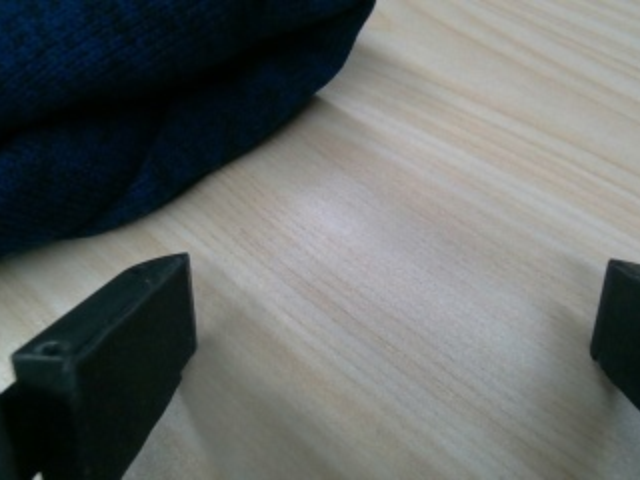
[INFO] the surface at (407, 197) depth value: 0.12 meters.
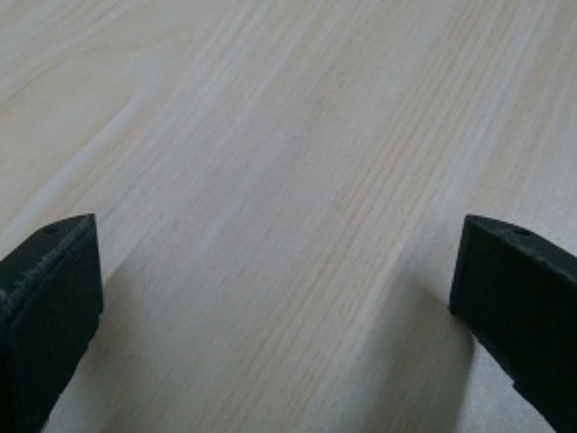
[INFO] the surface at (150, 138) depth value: 0.12 meters.
